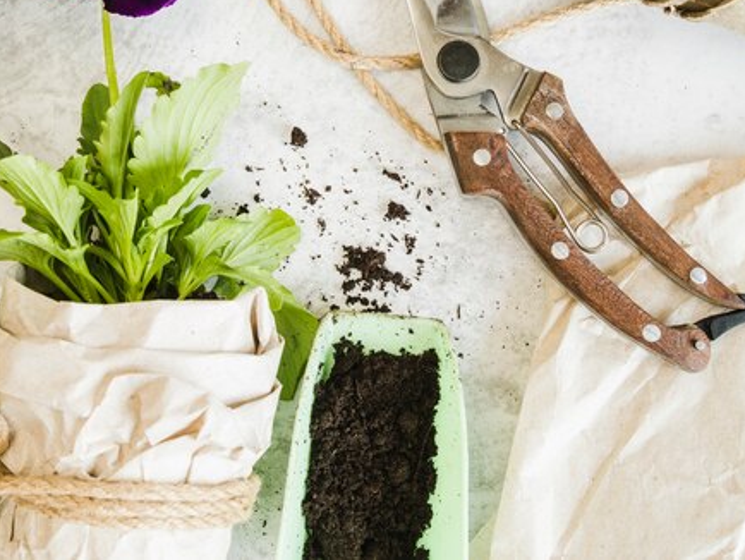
How long is the shears wooden handle at <623, 212> physically, in centimetres?
12.3
How far away does the leafy plant at <145, 208> sit from the point where this was shot, in centimetres?
56.9
